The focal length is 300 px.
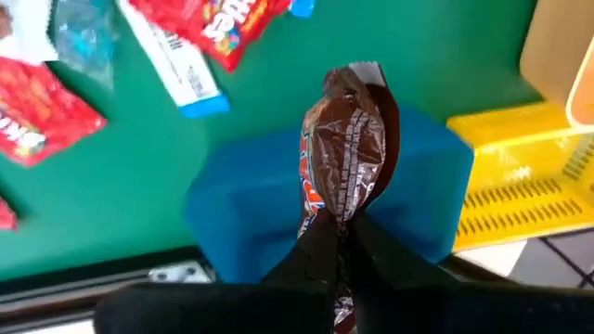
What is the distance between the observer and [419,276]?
2.34 inches

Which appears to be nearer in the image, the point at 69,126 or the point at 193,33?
the point at 193,33

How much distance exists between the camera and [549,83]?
185mm

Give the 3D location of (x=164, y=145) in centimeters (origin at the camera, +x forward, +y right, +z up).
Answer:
(23.0, -10.4, 1.9)

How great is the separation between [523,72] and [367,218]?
200 mm

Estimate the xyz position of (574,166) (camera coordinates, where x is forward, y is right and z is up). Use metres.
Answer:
(0.279, 0.257, 0.003)

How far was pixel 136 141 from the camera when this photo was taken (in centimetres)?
22.5

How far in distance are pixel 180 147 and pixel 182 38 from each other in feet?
0.282

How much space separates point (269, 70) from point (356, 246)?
15.8 centimetres

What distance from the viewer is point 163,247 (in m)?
0.303

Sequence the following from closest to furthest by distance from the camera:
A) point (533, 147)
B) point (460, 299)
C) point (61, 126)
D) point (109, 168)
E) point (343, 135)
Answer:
point (460, 299) < point (343, 135) < point (61, 126) < point (109, 168) < point (533, 147)

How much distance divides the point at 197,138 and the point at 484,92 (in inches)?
9.02

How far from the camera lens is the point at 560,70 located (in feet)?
0.572

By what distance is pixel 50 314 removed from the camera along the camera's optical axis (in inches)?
13.30

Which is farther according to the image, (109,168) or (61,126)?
(109,168)

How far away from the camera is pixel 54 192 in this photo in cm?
24.5

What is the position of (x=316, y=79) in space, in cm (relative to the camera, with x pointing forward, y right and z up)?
(21.3, 1.2, 6.4)

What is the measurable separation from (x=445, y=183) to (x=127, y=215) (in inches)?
10.66

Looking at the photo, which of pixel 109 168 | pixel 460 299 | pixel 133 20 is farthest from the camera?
pixel 109 168

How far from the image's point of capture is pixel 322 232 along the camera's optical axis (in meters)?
0.083

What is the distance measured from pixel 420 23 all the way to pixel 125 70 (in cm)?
19.5

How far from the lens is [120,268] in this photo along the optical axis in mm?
298

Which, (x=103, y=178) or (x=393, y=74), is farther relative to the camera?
(x=103, y=178)
